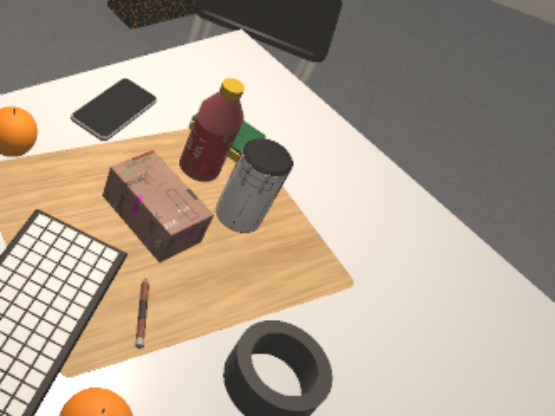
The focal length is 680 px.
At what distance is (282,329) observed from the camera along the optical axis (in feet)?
2.620

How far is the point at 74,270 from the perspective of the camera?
0.775m

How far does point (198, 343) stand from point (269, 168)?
9.02 inches

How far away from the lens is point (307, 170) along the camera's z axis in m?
1.080

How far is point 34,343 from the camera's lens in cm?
69.5

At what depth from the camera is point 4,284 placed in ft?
2.390

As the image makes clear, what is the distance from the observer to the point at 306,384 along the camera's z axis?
0.802 meters

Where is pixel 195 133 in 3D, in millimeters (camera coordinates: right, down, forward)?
(-112, -102, 931)

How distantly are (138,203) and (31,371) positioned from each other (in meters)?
0.254

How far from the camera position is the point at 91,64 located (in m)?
2.471

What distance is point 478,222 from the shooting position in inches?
104.45

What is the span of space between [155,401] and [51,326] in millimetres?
139

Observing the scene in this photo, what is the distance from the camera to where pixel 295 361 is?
0.817 m

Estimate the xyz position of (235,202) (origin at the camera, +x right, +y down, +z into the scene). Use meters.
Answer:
(-0.055, -0.008, 0.900)

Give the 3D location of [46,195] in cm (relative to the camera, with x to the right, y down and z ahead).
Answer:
(-29.9, -1.6, 85.3)
